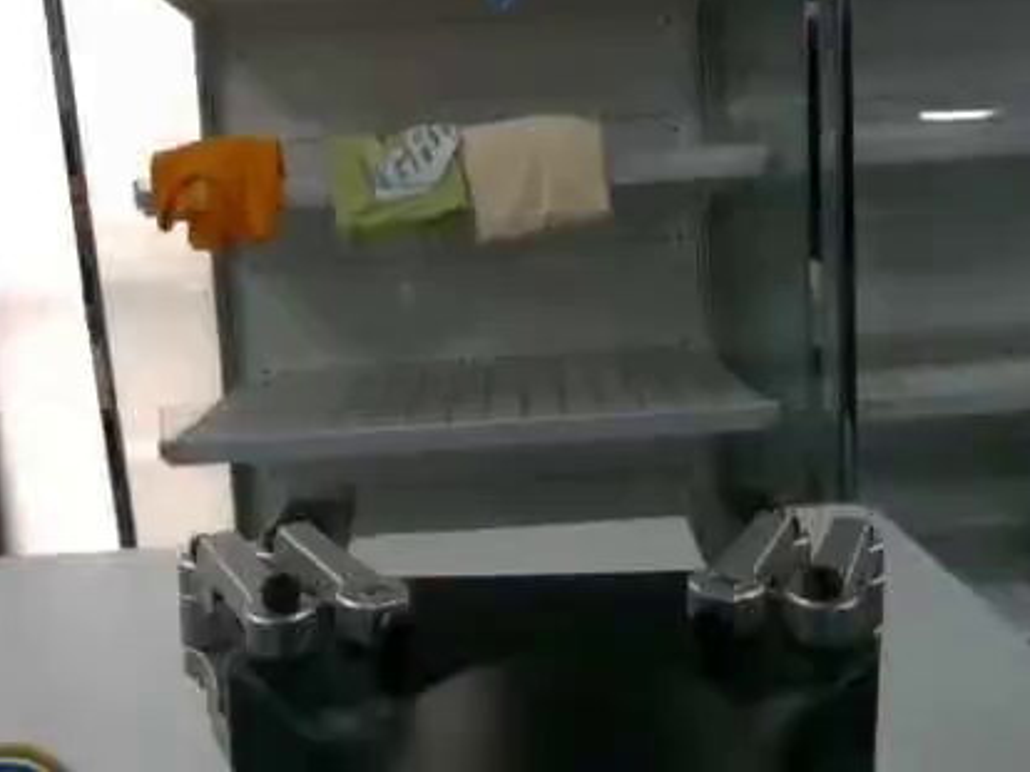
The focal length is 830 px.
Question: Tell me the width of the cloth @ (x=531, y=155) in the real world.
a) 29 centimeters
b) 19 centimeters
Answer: b

